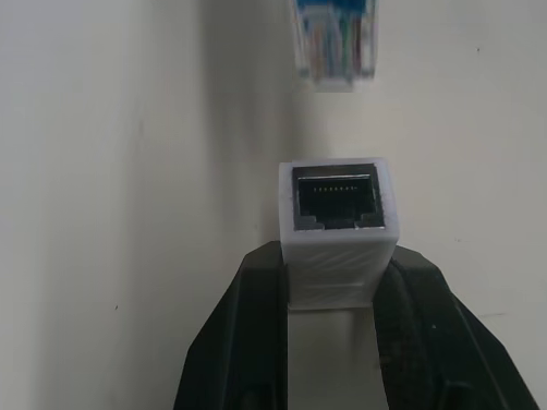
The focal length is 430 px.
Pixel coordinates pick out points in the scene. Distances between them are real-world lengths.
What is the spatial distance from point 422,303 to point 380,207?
0.060ft

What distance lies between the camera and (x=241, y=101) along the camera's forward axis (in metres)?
0.124

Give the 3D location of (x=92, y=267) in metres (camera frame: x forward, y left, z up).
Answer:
(0.108, 0.045, -0.016)

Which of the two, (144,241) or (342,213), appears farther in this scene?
(144,241)

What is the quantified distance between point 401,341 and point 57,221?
9.0 cm

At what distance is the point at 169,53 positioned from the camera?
0.130 metres

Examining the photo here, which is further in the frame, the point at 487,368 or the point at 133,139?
the point at 133,139

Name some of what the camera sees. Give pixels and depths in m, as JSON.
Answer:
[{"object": "small white coupler", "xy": [336, 227], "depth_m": 0.078}]

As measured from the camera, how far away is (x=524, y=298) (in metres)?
0.100

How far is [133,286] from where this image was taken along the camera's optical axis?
0.106 m

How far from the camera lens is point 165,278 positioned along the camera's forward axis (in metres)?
0.107

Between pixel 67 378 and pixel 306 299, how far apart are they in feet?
0.191

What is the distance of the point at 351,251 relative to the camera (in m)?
0.079

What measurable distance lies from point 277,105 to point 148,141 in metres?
0.037

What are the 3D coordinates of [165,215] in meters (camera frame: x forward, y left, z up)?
(0.112, 0.028, -0.003)

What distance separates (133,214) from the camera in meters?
0.113

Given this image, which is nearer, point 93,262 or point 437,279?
point 437,279

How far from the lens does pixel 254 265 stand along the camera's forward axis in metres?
0.083
